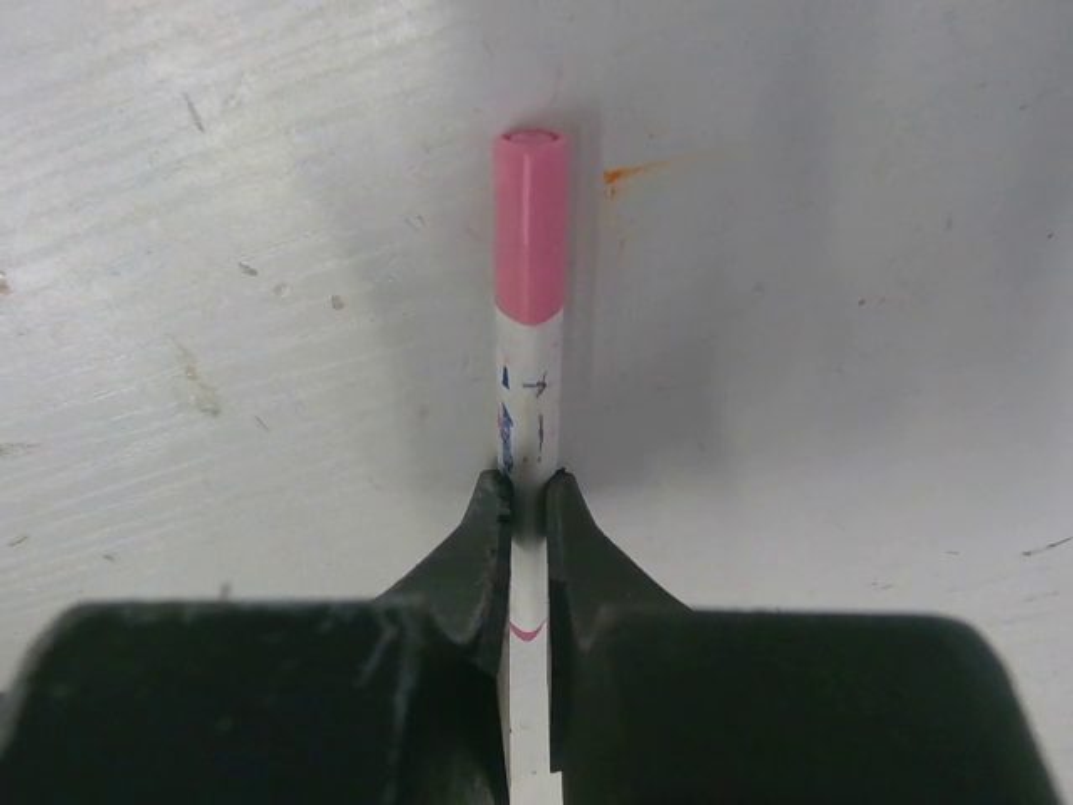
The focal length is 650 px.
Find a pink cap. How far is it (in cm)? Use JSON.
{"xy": [530, 158], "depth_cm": 10.2}
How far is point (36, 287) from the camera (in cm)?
12.1
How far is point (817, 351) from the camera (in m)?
0.131
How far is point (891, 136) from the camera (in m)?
0.108
